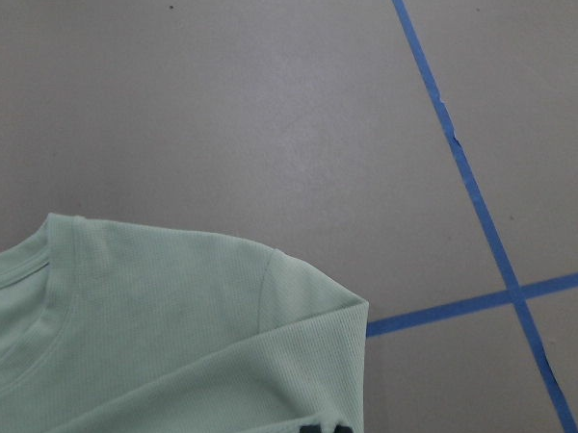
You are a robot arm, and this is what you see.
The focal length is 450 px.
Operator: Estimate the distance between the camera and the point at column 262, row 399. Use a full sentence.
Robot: The distance from the camera to the point at column 262, row 399 is 293 mm.
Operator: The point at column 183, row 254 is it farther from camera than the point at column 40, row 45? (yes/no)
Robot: no
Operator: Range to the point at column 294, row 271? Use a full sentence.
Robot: In camera coordinates, the point at column 294, row 271 has a depth of 321 mm.
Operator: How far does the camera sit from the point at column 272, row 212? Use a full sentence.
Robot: As far as I can tell, the point at column 272, row 212 is 345 mm from the camera.
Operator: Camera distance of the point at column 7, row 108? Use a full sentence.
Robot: The point at column 7, row 108 is at a depth of 368 mm.
